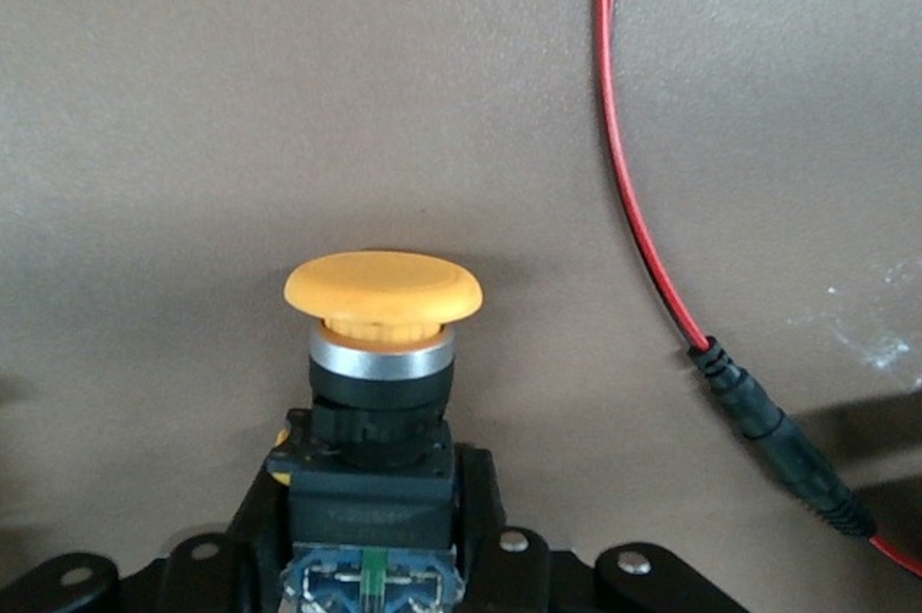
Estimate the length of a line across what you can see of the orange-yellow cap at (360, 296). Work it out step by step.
True span ≈ 3.8 cm
Opposite edges: (284, 291), (479, 304)
Span in the image = √((479 - 284)² + (304 - 291)²) = 195 px
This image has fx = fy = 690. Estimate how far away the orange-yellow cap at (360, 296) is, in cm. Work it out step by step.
Depth = focal length · true span / span in the image = 690 · 3.8 / 195 = 13.4 cm
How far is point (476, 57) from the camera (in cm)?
15.0
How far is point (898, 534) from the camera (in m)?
0.165
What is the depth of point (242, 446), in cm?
16.1
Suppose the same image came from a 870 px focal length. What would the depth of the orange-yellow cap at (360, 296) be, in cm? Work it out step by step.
Depth = focal length · true span / span in the image = 870 · 3.8 / 195 = 17.0 cm
